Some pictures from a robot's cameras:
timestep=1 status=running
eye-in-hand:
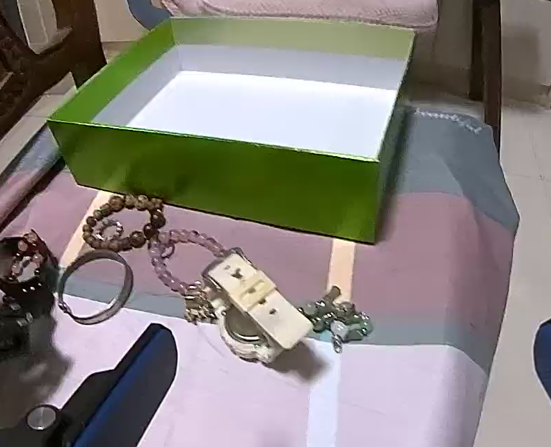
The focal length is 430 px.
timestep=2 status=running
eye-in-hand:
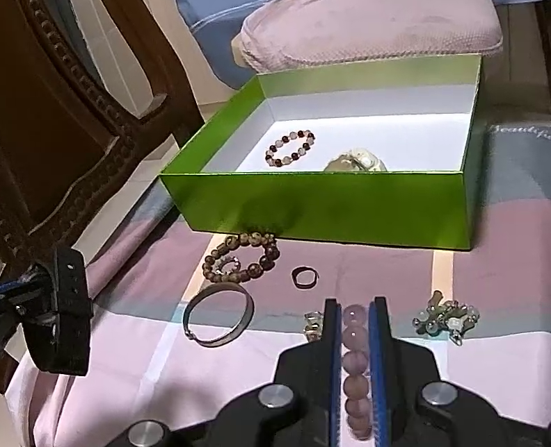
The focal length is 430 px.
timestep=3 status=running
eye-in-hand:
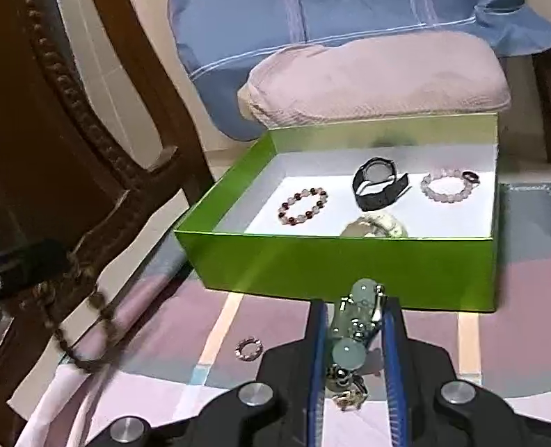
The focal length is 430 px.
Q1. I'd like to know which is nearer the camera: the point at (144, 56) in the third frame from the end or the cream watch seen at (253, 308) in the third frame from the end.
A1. The cream watch seen at (253, 308) in the third frame from the end

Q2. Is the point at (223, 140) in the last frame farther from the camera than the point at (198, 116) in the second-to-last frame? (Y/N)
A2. Y

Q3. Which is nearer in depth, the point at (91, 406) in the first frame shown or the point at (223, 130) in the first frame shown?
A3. The point at (91, 406) in the first frame shown

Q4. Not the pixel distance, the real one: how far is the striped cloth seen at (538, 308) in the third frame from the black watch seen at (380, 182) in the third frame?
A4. 23.9cm

